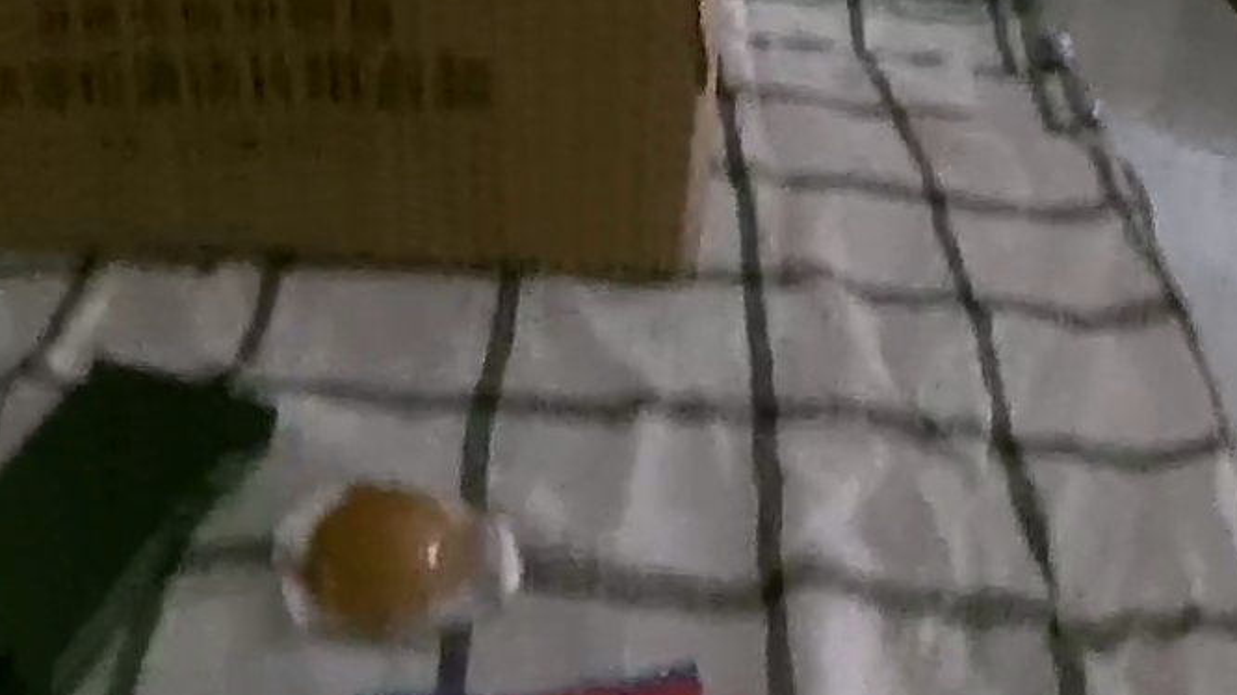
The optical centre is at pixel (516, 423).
Tell me the x, y and z of the brown snack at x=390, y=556 as seen from the camera, in mm, with x right, y down, z forward.

[-26, 17, 199]

